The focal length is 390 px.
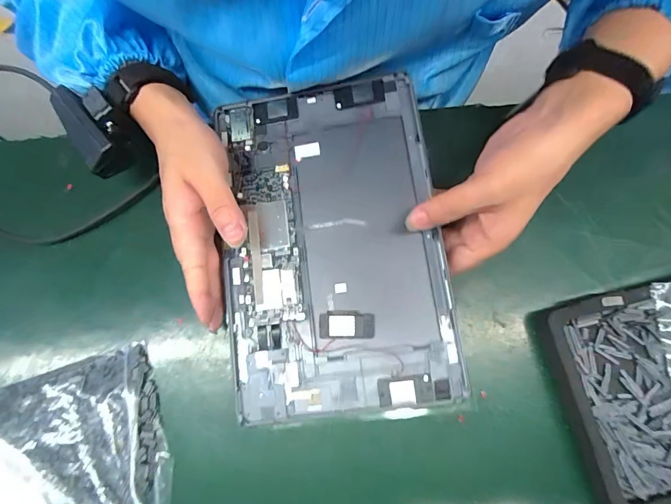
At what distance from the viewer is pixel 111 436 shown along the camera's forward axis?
0.293 meters

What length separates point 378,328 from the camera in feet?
0.943

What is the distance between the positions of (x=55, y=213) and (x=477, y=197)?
0.351m

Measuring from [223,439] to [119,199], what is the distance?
22.3 centimetres

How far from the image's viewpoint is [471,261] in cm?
29.0

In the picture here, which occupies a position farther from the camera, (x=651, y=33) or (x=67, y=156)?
(x=67, y=156)

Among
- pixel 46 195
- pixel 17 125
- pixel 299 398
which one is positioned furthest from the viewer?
pixel 17 125

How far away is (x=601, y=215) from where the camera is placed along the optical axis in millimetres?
345

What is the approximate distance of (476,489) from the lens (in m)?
0.298

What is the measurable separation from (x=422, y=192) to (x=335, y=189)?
0.224ft

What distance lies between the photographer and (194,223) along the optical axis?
0.911ft

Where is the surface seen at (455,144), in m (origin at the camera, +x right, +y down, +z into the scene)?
(0.111, -0.100, 0.365)

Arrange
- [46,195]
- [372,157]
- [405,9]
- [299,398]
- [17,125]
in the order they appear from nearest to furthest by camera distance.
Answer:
[405,9]
[299,398]
[372,157]
[46,195]
[17,125]

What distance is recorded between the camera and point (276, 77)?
0.298 m

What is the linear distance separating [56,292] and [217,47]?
24.1 centimetres

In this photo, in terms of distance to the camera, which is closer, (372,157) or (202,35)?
(202,35)

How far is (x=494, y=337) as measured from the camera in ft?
1.067

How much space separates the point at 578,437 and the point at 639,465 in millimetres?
46

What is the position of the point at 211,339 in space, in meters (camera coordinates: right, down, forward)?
(-0.101, 0.071, 0.321)

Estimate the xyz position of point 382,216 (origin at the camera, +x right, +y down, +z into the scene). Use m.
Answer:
(0.037, -0.028, 0.306)

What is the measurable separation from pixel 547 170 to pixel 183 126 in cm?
24.4

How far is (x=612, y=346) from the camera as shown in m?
0.308

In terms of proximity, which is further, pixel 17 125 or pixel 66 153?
pixel 17 125
